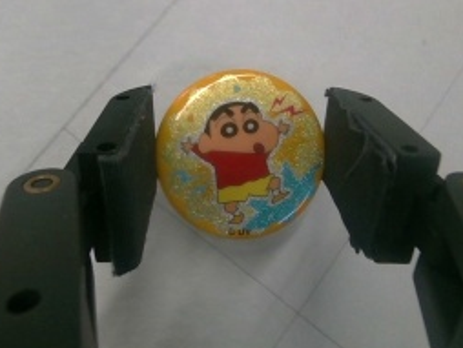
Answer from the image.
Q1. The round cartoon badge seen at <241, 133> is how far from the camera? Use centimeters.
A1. Approximately 9.2 centimetres

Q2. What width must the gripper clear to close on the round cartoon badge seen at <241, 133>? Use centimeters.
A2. Approximately 4.0 centimetres

